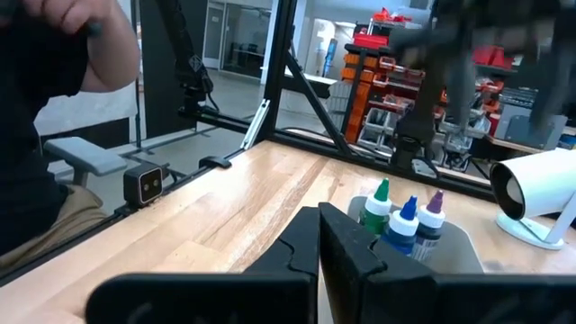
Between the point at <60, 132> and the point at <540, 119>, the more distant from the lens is the point at <60, 132>.
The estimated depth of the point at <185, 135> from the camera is 3.20 m.
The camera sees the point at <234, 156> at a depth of 0.64 m.
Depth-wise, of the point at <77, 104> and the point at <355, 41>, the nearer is the point at <77, 104>.
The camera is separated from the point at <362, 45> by 2.42 m.
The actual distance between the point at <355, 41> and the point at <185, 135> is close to 1.99 m.
